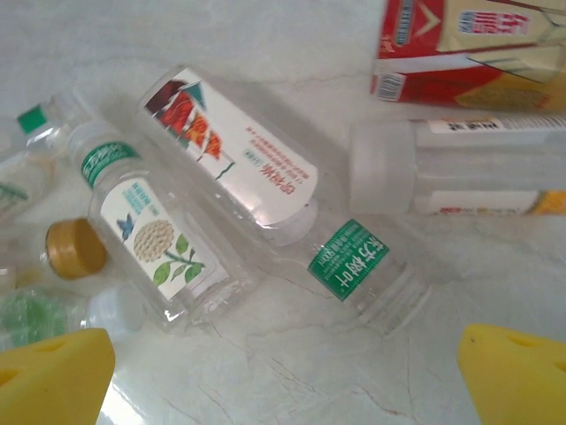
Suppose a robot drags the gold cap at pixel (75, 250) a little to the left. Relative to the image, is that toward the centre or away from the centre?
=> away from the centre
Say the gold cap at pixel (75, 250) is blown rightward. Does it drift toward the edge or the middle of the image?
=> the middle
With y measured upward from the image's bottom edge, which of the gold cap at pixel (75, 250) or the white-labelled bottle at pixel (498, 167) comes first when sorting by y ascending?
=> the gold cap
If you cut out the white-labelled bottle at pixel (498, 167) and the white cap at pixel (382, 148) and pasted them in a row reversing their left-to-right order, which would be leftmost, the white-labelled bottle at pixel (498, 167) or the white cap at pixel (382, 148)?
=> the white-labelled bottle
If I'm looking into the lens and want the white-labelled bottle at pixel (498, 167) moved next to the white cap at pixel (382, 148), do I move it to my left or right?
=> right
